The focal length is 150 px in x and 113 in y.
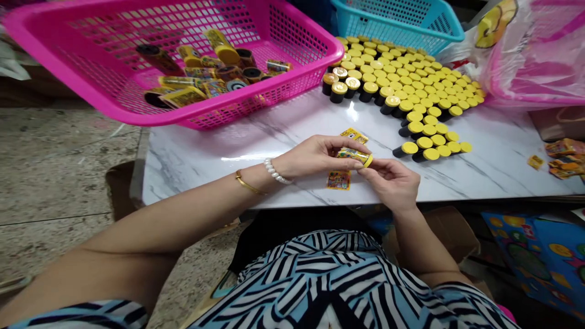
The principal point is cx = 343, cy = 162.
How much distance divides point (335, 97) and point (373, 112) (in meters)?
0.10

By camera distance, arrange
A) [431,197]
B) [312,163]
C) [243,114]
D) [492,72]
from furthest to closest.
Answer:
[492,72], [431,197], [243,114], [312,163]

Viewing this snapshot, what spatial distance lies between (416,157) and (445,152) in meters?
0.06

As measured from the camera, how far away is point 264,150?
0.885 ft

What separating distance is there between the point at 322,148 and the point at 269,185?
0.323 feet

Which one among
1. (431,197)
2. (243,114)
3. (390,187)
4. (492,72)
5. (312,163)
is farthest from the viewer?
(492,72)

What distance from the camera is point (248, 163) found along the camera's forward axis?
25.9 centimetres

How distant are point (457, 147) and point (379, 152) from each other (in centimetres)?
16.7

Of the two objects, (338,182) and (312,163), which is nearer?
(312,163)

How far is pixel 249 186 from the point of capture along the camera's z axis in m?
0.19

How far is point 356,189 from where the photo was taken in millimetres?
283

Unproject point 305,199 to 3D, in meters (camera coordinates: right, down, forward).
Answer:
(-0.067, 0.086, 0.261)

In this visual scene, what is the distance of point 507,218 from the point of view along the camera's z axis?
0.60 meters

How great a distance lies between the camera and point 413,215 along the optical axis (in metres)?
0.24

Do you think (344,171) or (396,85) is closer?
(344,171)

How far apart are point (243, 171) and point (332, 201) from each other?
0.509 ft

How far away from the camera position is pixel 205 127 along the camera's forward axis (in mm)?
244

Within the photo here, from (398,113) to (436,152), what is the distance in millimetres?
145

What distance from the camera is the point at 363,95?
13.30 inches

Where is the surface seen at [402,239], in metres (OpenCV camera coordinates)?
(0.111, 0.191, 0.278)

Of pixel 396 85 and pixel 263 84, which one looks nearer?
pixel 263 84

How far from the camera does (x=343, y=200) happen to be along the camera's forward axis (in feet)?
0.89

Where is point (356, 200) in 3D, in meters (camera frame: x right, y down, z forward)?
(0.025, 0.093, 0.276)
